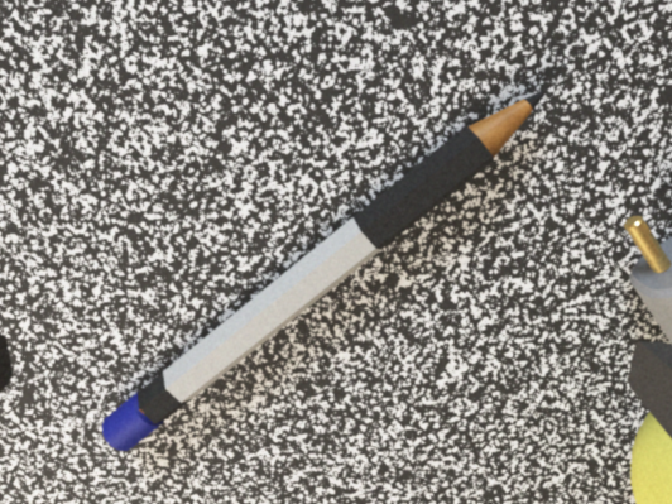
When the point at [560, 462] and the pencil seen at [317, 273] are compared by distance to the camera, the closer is the pencil seen at [317, 273].
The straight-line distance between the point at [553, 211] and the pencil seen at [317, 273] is 6 centimetres.
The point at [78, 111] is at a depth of 13 centimetres.
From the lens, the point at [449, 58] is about 13 centimetres away.
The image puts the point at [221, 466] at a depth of 17 centimetres.
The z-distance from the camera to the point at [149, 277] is 15 centimetres.
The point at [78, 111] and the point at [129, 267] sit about 4 centimetres from each other.
